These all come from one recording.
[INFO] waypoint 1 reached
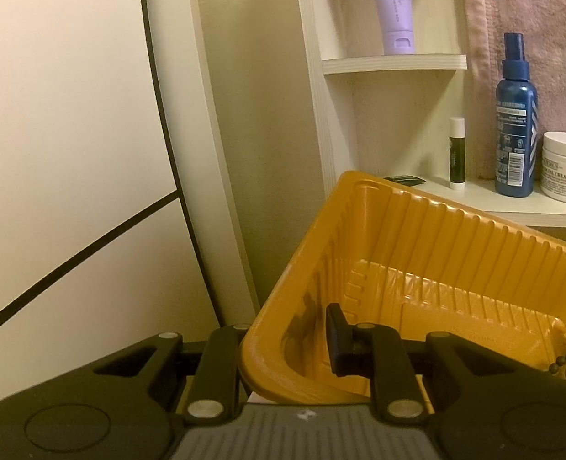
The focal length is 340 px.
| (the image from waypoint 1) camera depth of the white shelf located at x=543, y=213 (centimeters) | 23.4 |
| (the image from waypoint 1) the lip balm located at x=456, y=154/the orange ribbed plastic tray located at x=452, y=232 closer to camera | orange ribbed plastic tray |
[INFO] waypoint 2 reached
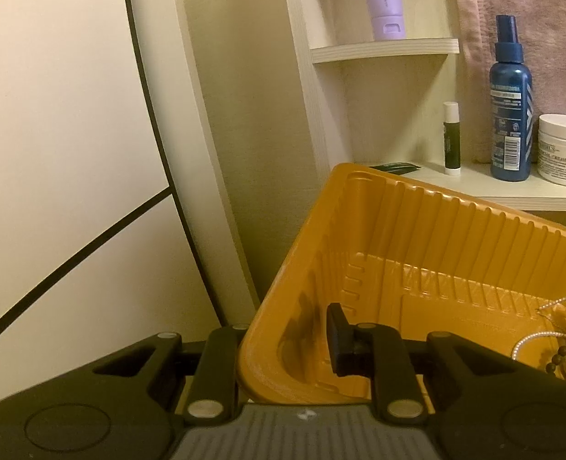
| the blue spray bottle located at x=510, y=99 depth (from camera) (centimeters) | 23.0 |
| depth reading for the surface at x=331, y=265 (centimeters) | 19.4 |
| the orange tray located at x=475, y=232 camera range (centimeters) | 24.5 |
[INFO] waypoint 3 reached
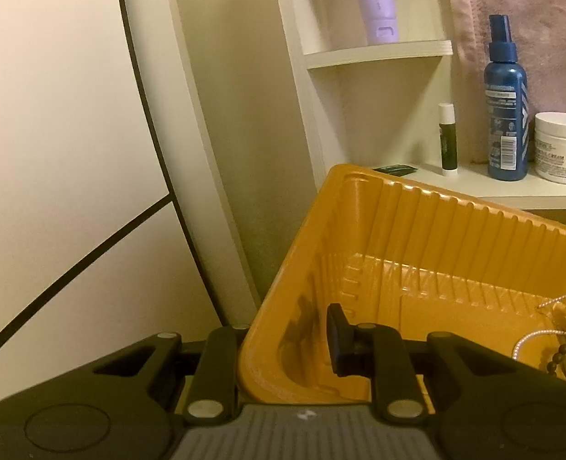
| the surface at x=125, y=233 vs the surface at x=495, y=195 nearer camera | surface at x=495, y=195 |
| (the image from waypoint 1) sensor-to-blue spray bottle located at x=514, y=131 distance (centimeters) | 24.3 |
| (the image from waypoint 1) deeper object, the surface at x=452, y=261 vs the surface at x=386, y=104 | surface at x=386, y=104 |
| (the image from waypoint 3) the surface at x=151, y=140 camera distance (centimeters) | 39.3 |
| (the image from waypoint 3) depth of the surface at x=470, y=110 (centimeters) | 29.2 |
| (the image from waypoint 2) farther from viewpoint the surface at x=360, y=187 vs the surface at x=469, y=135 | surface at x=469, y=135 |
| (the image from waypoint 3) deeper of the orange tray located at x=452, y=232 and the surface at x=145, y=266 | surface at x=145, y=266 |
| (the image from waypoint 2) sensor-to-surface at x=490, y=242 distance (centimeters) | 24.4 |
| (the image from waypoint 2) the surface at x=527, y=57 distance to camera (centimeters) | 23.6 |
